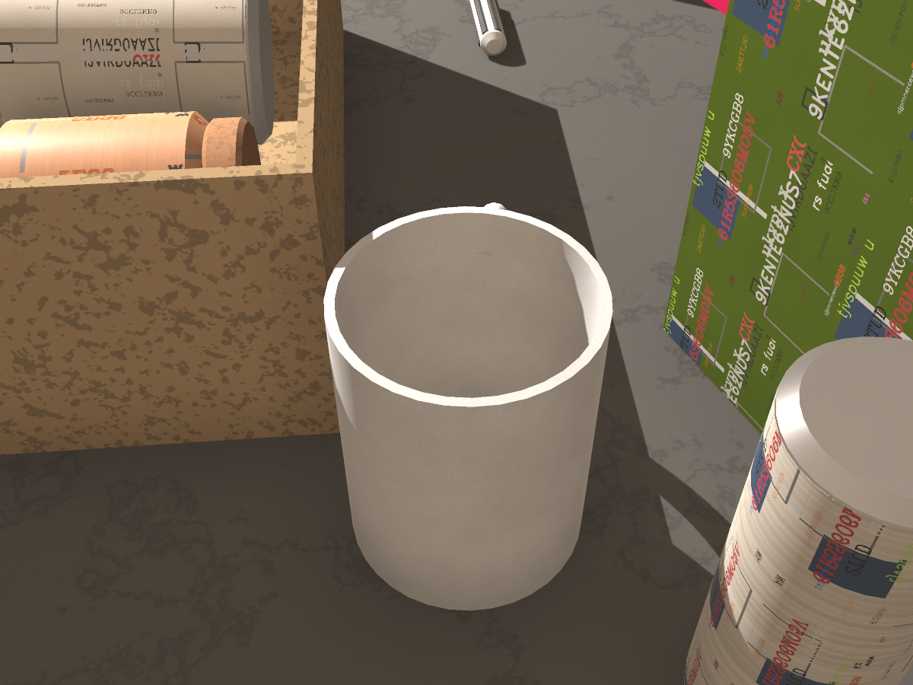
The camera's distance to the mug near (466, 462) comes out to 27 cm.
The camera's distance to the spot at (474, 204) comes out to 48 cm.
The camera's distance to the spot at (482, 424) comes out to 26 cm.
The camera's distance to the spot at (564, 590) comes out to 34 cm.
